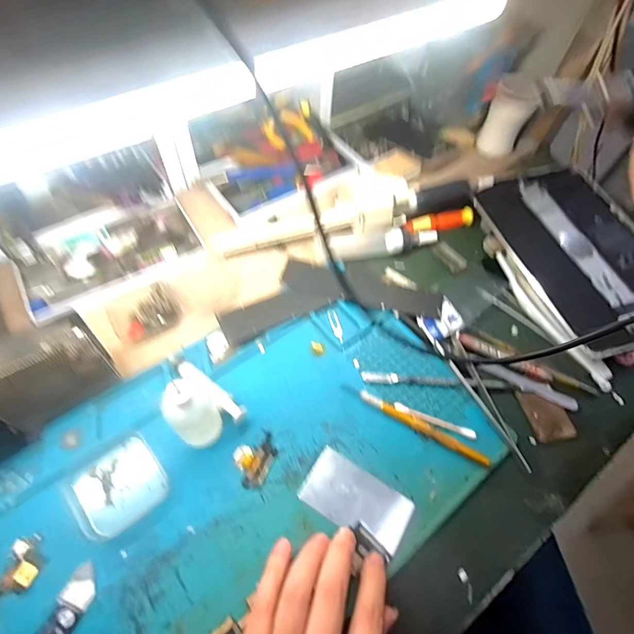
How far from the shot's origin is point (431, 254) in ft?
1.47

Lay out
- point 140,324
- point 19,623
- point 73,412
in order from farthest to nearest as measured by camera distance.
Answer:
point 140,324 > point 73,412 > point 19,623

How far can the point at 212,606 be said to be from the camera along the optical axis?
0.883ft

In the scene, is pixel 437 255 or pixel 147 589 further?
pixel 437 255

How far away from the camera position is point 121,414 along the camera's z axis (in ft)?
1.07

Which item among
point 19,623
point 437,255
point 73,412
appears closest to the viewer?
point 19,623

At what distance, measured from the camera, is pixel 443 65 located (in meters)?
0.49

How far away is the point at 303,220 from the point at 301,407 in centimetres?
21.7

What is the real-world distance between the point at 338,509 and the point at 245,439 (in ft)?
0.30

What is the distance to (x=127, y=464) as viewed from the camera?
12.29 inches

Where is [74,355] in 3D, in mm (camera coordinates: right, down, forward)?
(-176, 28, 286)

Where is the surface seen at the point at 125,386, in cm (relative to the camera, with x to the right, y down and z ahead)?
(-16.4, 6.0, 33.8)

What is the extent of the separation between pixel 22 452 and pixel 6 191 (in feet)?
0.93

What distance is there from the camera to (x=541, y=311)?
404 mm

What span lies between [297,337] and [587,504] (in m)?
1.08

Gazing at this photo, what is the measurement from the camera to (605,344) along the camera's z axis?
38.5 cm

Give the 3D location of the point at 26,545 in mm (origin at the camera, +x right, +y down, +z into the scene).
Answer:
(-204, 161, 278)

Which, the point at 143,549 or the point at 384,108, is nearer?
the point at 143,549

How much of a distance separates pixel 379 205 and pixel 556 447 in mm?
288

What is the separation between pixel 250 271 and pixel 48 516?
0.26 m

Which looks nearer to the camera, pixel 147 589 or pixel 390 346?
pixel 147 589

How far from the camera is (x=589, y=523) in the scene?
1020mm

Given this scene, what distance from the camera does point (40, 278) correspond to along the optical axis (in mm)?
397
